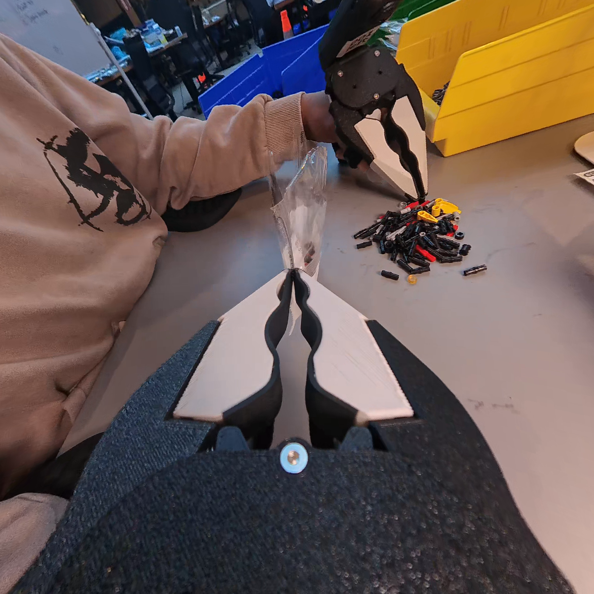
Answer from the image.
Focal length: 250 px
Out of the point at (440, 209) and the point at (44, 51), which one is the farther away?
The point at (44, 51).
camera to the point at (45, 284) longer than camera to the point at (295, 144)?
No.
Estimate how far from the lens the point at (333, 26) is.
22.9 cm.
Looking at this photo, what's the depth of the point at (192, 533)?
4.2 cm.
Where along the depth axis is the point at (513, 183), counting from the camera?
25.4 cm.
Next, the distance between the point at (44, 51) and the point at (513, 183).
357.1 cm.
